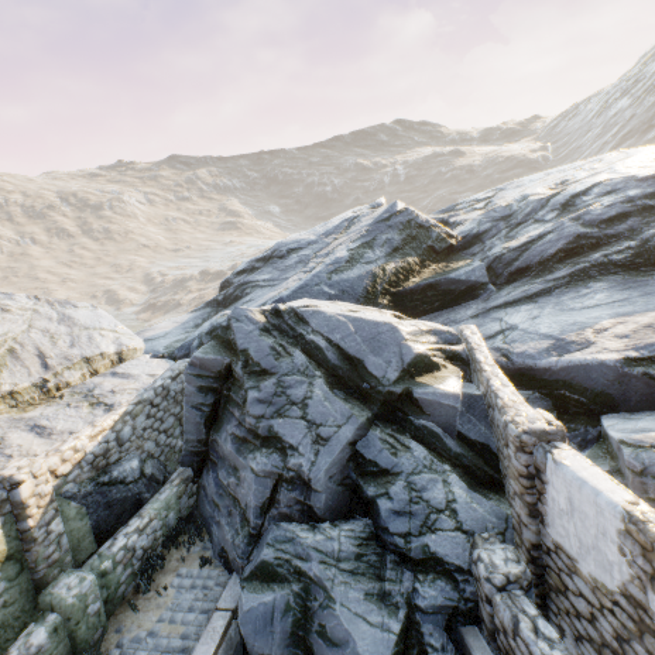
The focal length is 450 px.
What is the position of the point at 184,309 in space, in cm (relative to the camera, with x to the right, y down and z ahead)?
(-2262, -306, 7094)

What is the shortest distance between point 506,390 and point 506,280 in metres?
7.69

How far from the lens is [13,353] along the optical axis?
15.0m

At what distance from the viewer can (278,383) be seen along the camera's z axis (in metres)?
10.0

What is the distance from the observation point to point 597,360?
32.6ft

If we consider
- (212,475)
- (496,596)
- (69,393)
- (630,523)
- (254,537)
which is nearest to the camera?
(630,523)

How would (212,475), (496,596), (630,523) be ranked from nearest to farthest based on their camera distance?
1. (630,523)
2. (496,596)
3. (212,475)

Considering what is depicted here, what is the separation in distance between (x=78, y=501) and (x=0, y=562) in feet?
5.59

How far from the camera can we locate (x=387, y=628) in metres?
7.70

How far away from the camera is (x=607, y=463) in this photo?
9.03 metres

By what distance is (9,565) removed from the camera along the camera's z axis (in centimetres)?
805

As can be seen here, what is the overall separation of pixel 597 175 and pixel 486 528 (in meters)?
14.8

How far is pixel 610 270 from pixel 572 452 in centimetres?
963

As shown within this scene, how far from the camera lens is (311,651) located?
804 cm

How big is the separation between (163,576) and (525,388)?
29.9 feet

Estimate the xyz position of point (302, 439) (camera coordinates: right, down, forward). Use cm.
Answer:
(-49, 214, 911)

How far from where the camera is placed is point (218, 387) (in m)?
11.4

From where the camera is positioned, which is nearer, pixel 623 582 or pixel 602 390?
pixel 623 582

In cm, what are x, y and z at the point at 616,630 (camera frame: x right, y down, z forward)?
(351, 364, 602)

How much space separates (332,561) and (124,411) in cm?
603

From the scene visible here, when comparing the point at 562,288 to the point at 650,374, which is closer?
the point at 650,374

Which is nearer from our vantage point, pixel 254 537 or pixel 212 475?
pixel 254 537

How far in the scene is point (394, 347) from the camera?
408 inches
